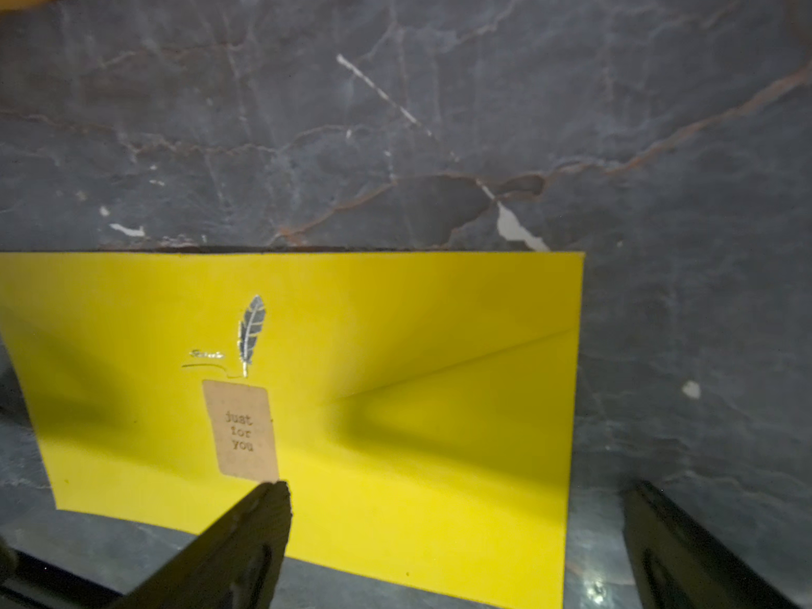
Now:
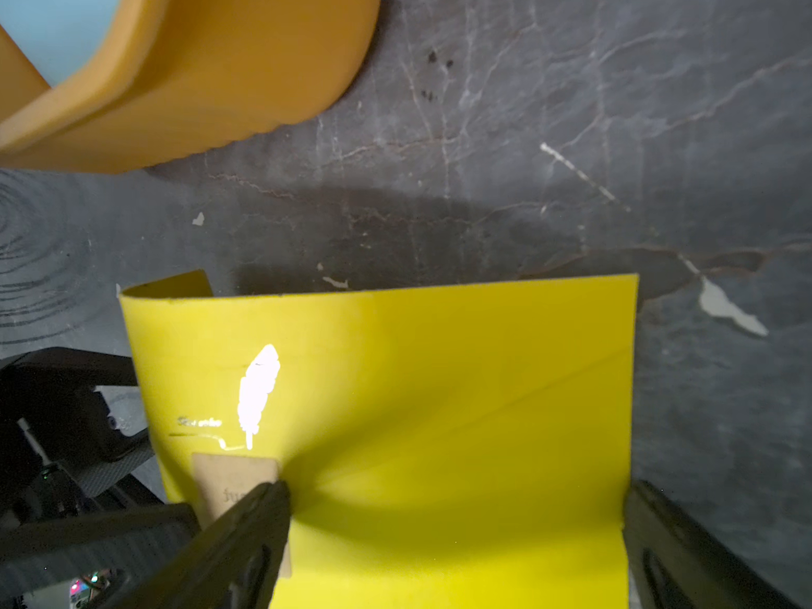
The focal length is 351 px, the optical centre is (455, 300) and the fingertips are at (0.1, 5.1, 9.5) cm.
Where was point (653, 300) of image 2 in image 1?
[459, 229]
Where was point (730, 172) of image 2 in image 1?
[514, 93]
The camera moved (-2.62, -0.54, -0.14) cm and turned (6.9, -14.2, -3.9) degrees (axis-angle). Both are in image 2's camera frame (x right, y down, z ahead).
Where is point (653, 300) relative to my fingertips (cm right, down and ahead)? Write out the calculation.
Match in image 1: (459, 229)
Lens distortion: small
With the camera's turn undone = (459, 229) rotated by (-6.9, 14.2, 3.9) degrees = (551, 274)
Parallax in x = 551 - 653 = -102 px
Pixels from centre = 551 - 455 = 96 px
Depth = (focal length * move right - pixels from centre * move ahead) / parallax = (351 * (-2.62) - 96 * (-0.14)) / (-102) = (-919.62 - (-13.44)) / (-102) = -906.18 / (-102) = 8.9 cm
Right of the camera = (x - centre x) * depth / focal length = (653 - 455) * 8.9 / 351 = 5.0 cm
Down from the camera = (y - centre y) * depth / focal length = (300 - 300) * 8.9 / 351 = 0.0 cm
From the fingertips = (right, down, depth) - fingertips = (5.0, 0.0, 8.9) - (0.1, 5.1, 9.5) = (4.9, -5.1, -0.6) cm
Is that point where the fingertips would close? no
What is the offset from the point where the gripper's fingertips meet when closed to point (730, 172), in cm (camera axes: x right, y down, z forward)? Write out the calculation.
Match in image 1: (514, 93)
Lens distortion: small
With the camera's turn undone = (514, 93) rotated by (-6.9, 14.2, 3.9) degrees = (616, 140)
Parallax in x = 616 - 730 = -114 px
Pixels from centre = 616 - 455 = 161 px
Depth = (focal length * move right - pixels from centre * move ahead) / parallax = (351 * (-2.62) - 161 * (-0.14)) / (-114) = (-919.62 - (-22.54)) / (-114) = -897.08 / (-114) = 7.9 cm
Right of the camera: about 6.2 cm
Down from the camera: about -2.7 cm
From the fingertips = (right, down, depth) - fingertips = (6.2, -2.7, 7.9) - (0.1, 5.1, 9.5) = (6.1, -7.8, -1.6) cm
Is that point where the fingertips would close? no
